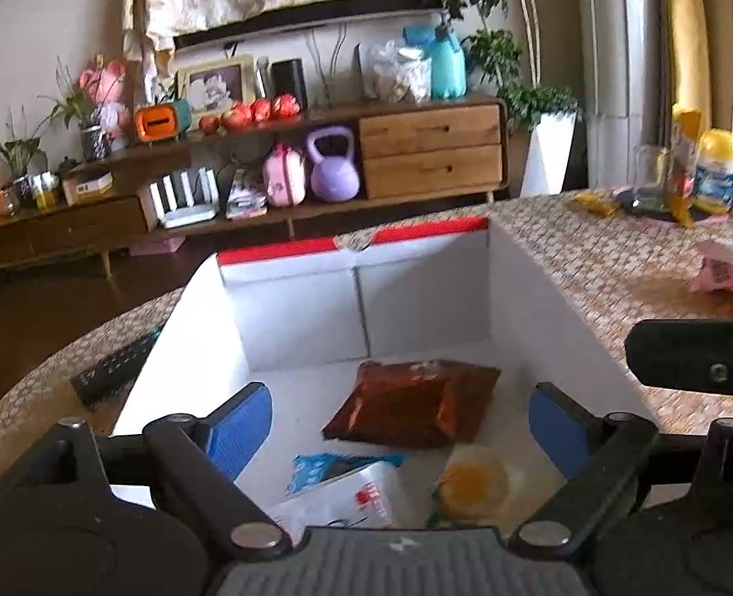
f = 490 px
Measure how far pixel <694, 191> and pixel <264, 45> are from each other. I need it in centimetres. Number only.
163.8
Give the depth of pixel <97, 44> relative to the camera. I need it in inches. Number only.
62.4
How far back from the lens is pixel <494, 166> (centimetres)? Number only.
163.0
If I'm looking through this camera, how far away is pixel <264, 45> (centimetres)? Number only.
168.5
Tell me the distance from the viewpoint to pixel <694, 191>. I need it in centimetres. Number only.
53.4
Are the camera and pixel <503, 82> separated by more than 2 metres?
nope
